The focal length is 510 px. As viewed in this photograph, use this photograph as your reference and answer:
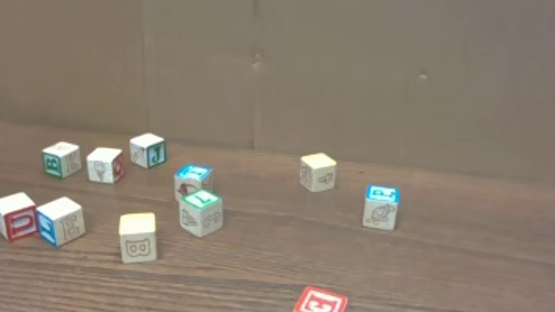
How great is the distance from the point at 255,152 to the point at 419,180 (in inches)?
7.95

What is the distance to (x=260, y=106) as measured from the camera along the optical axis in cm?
63.4

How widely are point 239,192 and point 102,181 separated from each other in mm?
155

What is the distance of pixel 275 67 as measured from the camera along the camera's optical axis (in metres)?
0.611

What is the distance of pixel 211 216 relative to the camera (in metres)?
0.466

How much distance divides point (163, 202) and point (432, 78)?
0.324m

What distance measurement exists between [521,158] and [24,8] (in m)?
0.655

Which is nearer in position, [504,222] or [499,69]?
[504,222]

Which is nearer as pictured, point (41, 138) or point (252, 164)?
point (252, 164)

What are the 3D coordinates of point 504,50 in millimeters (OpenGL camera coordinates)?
(236, 111, -554)

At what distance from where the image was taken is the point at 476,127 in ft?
1.942

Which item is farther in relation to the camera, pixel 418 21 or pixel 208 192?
pixel 418 21

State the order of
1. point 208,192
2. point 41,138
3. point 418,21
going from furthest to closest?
1. point 41,138
2. point 418,21
3. point 208,192

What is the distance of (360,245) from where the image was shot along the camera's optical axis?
1.521ft

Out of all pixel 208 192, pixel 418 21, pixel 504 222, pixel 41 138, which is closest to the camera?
pixel 208 192

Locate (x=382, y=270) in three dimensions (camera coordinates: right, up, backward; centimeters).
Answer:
(8.6, -9.6, -43.0)

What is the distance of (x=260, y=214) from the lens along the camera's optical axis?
1.658ft

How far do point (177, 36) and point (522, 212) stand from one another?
435 mm

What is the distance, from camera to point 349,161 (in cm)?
63.4

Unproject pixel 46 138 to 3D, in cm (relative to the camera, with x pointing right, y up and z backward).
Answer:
(-31.5, 2.5, -66.6)

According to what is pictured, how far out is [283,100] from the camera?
2.050ft

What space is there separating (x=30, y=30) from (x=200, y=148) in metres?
0.293

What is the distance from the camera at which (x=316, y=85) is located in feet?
1.996
